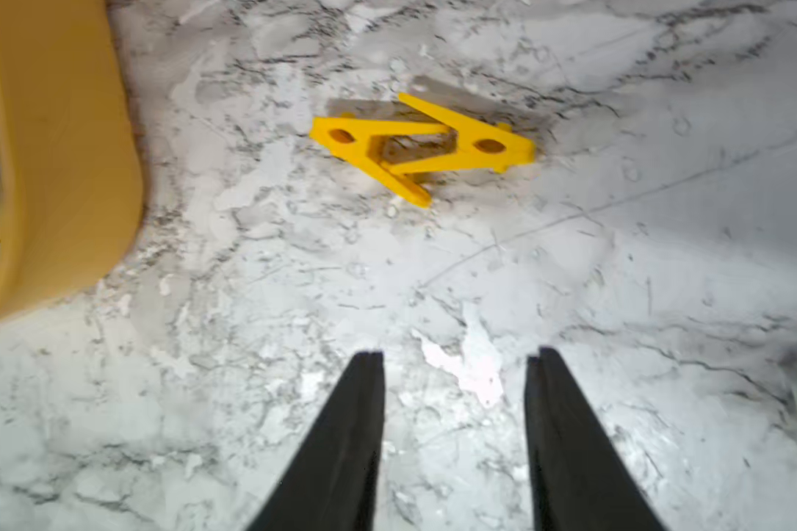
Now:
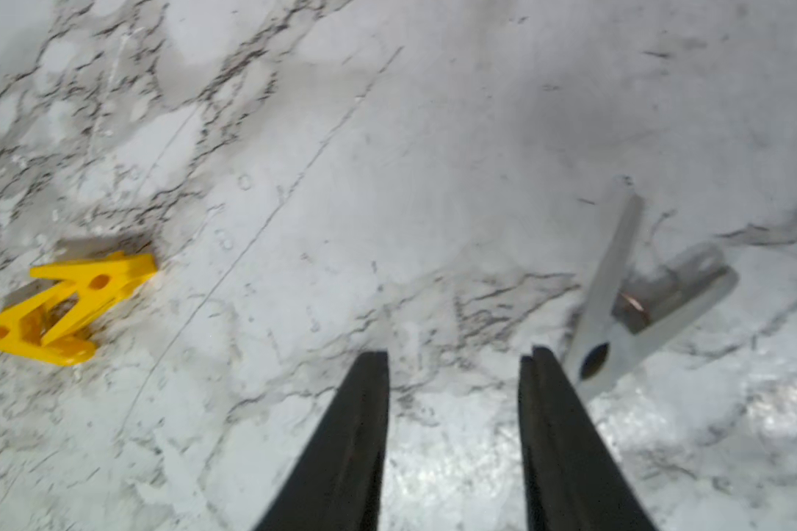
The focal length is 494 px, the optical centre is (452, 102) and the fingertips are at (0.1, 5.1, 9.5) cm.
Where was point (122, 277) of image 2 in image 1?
[519, 154]
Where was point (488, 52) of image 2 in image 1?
out of view
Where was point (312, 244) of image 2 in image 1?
[740, 223]
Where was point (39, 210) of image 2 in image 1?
[405, 36]
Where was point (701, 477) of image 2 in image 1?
out of view
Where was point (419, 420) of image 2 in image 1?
[793, 441]
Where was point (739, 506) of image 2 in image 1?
out of view
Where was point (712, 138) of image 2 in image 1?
out of view
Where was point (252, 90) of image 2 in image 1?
[731, 42]
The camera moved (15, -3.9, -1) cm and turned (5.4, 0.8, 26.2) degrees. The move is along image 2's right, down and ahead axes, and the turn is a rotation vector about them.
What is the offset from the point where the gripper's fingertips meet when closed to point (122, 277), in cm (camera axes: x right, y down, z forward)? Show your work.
Match in image 1: (519, 154)
Lens distortion: small
With the camera's turn undone = (519, 154) rotated by (-5.4, -0.8, -26.2) degrees = (540, 166)
Parallax in x = 540 - 122 = 418 px
Pixels from centre = 540 - 452 = 88 px
Depth = (focal length * move right - pixels from centre * move ahead) / parallax = (494 * 15 - 88 * (-1)) / 418 = (7410 - (-88)) / 418 = 7498 / 418 = 17.9 cm
Right of the camera: about -12.0 cm
Down from the camera: about 5.9 cm
Offset = (right, down, depth) - fingertips = (-12.0, 5.9, 17.9) - (0.1, 5.1, 9.5) = (-12.1, 0.8, 8.4) cm
Between the fingers? no
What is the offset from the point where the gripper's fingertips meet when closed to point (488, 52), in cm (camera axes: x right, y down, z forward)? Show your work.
Match in image 1: out of view, so can't triangulate
Depth: about 15.3 cm
Right of the camera = (x - centre x) * depth / focal length = (488 - 452) * 15.3 / 494 = 1.1 cm
Down from the camera = (y - centre y) * depth / focal length = (52 - 102) * 15.3 / 494 = -1.5 cm
Offset = (right, down, depth) - fingertips = (1.1, -1.5, 15.3) - (0.1, 5.1, 9.5) = (1.0, -6.6, 5.8) cm
Between the fingers? no
